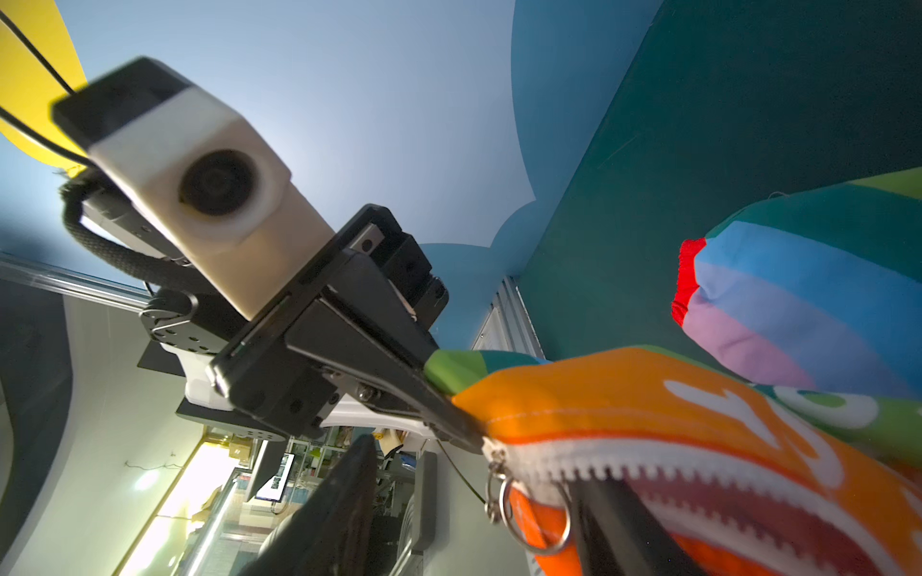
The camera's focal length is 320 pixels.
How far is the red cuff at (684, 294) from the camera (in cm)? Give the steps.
Real size: about 6.9 cm
Edges: (679, 325), (694, 239)
Size in pixels = sqrt((694 - 679)^2 + (325 - 239)^2) = 87 px
Depth = focal length * real size / size in pixels = 320 * 6.9 / 87 = 25.4 cm
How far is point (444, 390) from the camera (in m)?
0.110
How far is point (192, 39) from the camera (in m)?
0.488
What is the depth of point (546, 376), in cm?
9.6
